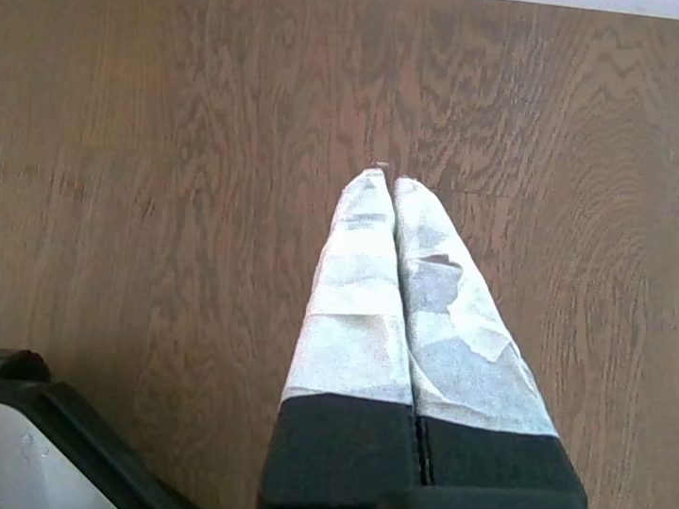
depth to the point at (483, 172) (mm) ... 672
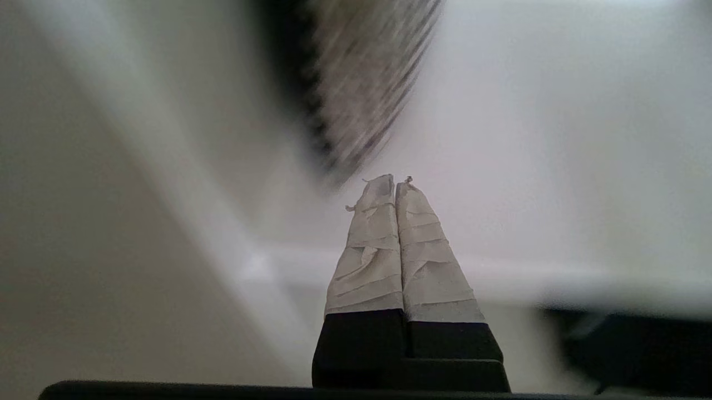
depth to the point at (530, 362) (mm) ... 679
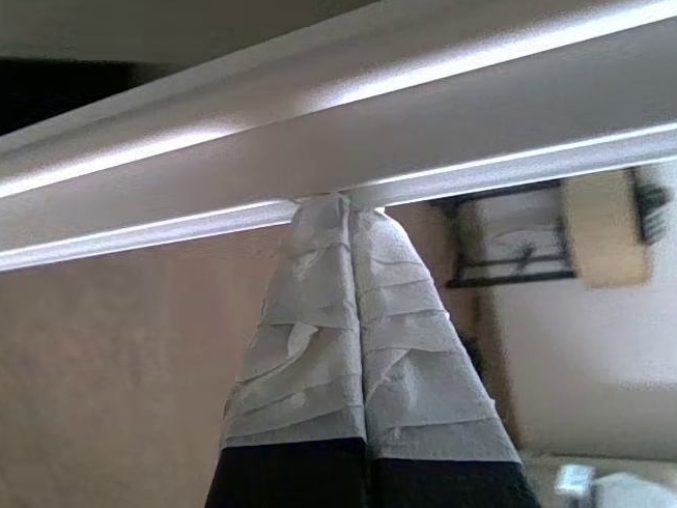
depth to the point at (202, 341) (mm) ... 1255
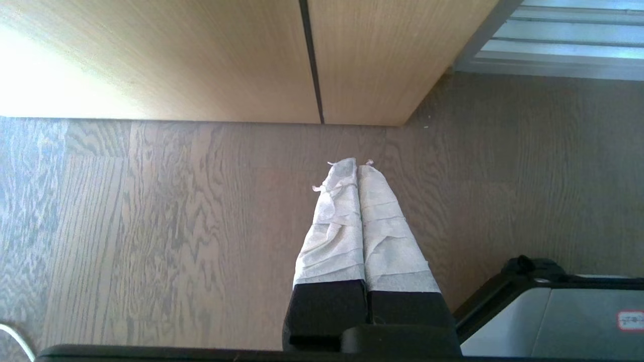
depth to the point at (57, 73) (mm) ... 462
